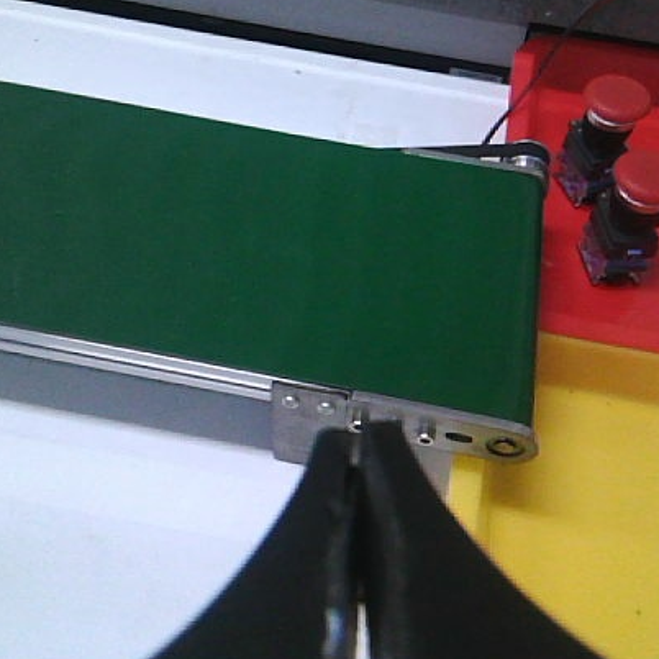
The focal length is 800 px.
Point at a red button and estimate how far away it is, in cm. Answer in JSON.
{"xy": [617, 99], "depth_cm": 45.8}
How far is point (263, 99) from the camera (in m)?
0.558
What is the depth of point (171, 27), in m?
0.604
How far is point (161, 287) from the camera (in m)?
0.366
